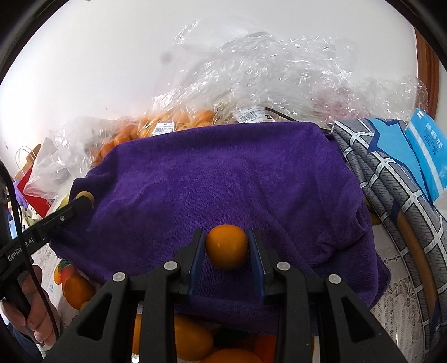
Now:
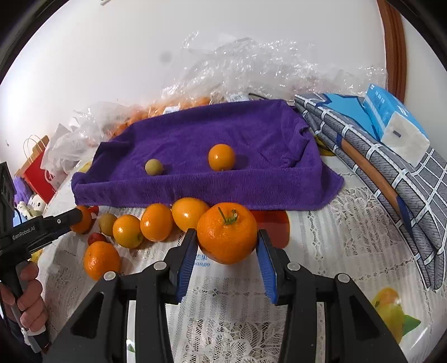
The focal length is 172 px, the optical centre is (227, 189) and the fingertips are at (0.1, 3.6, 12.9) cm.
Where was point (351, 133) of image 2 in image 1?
[416, 211]
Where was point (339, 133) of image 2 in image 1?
[399, 204]
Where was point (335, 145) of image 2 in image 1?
[386, 213]
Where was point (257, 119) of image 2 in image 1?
[279, 151]
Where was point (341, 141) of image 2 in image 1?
[397, 214]
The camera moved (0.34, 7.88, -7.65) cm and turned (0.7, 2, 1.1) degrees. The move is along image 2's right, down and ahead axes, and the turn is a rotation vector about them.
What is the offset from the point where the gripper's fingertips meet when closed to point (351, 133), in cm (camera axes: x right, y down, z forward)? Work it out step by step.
Match in image 1: (416, 211)
Lens distortion: too large to triangulate
Depth by eye ≈ 15.0 cm
Right of the camera ≈ 14.1 cm
Down from the camera ≈ -6.4 cm
From the fingertips = (right, down, depth) - fingertips = (14.1, -6.4, 15.0) - (0.1, 3.6, 12.9) = (14.0, -10.0, 2.1) cm
Between the fingers? no
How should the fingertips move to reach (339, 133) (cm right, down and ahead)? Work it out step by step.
Match in image 1: (399, 204)
Lens distortion: too large to triangulate
Depth by eye ≈ 16.8 cm
Right of the camera ≈ 13.7 cm
Down from the camera ≈ -6.9 cm
From the fingertips = (right, down, depth) - fingertips = (13.7, -6.9, 16.8) - (0.1, 3.6, 12.9) = (13.6, -10.5, 3.9) cm
Between the fingers? no
